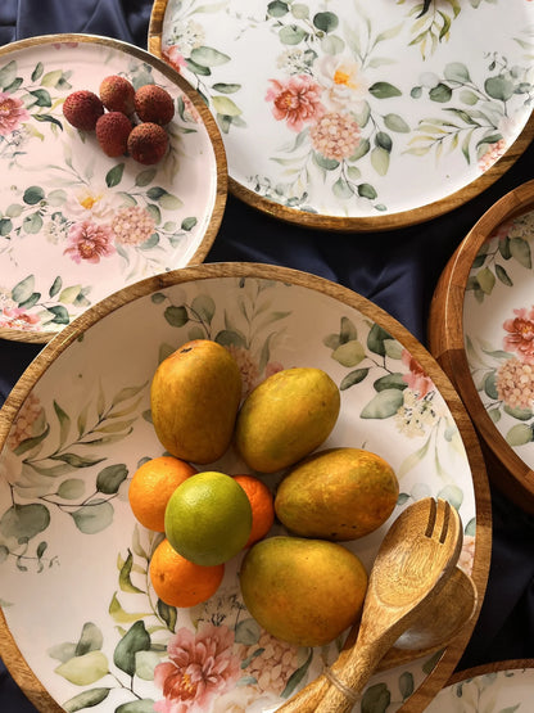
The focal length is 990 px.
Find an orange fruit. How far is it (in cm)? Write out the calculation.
Pixel: (182, 577)
Opposite edges: (150, 564), (215, 591)
Span in pixels = sqrt((215 - 150)**2 + (591 - 564)**2) = 70 px
True span ~ 5.2 cm
Depth = focal length * true span / span in pixels = 990 * 5.2 / 70 = 73.5 cm
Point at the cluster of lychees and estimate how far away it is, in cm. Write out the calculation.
Pixel: (123, 117)
Opposite edges: (66, 99), (167, 134)
Span in pixels = sqrt((167 - 66)**2 + (134 - 99)**2) = 107 px
True span ~ 9.4 cm
Depth = focal length * true span / span in pixels = 990 * 9.4 / 107 = 87.0 cm
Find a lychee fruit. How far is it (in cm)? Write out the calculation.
Pixel: (113, 132)
Opposite edges: (113, 112), (113, 156)
Span in pixels = 156 - 112 = 44 px
True span ~ 3.8 cm
Depth = focal length * true span / span in pixels = 990 * 3.8 / 44 = 85.5 cm
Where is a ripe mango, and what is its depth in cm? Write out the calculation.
Pixel: (303, 589)
Opposite edges: (240, 573), (362, 603)
Span in pixels = sqrt((362 - 240)**2 + (603 - 573)**2) = 126 px
True span ~ 9.1 cm
Depth = focal length * true span / span in pixels = 990 * 9.1 / 126 = 71.5 cm
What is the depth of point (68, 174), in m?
0.884
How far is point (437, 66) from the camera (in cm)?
94.2
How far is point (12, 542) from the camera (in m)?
0.749
